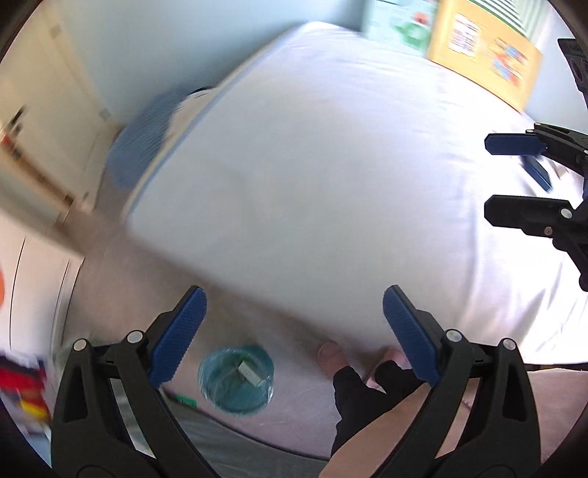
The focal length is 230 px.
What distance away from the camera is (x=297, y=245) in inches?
7.68

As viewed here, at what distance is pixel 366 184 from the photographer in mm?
222

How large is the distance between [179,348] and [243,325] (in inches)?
31.63

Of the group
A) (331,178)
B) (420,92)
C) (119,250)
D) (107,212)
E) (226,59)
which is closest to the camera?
(331,178)

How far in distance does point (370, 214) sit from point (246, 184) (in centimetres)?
12.3

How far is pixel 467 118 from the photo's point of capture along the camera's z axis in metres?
0.284

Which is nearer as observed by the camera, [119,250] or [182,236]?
[182,236]

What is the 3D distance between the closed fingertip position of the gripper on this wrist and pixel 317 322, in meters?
0.062

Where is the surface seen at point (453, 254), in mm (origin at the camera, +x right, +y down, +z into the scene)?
(162, 24, 193)

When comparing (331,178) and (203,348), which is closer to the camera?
(331,178)

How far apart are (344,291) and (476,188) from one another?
0.230 meters

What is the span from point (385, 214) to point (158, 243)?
8.97 inches

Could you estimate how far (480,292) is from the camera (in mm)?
176

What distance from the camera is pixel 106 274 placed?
873mm

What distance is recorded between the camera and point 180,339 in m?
0.077

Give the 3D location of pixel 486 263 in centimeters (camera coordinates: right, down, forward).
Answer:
(21.4, 3.6, 18.9)

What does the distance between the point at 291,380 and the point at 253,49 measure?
1.171 meters

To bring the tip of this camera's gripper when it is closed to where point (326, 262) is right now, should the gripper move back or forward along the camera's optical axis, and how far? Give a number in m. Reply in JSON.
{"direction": "forward", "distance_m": 0.060}

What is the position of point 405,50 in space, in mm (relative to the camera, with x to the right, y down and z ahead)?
(260, -431, 367)

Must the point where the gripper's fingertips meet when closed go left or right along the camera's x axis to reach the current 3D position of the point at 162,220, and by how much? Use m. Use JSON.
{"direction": "left", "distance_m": 0.136}

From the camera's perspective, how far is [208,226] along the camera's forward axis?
200 millimetres

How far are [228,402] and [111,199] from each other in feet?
4.222

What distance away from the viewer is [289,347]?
30.22 inches

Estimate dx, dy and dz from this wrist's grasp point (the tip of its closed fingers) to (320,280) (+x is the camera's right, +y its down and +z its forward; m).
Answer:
(0.020, 0.006, 0.055)

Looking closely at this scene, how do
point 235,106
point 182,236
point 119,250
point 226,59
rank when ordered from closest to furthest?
point 182,236, point 235,106, point 226,59, point 119,250

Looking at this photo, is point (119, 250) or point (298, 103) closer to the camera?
point (298, 103)

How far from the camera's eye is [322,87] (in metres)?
0.295
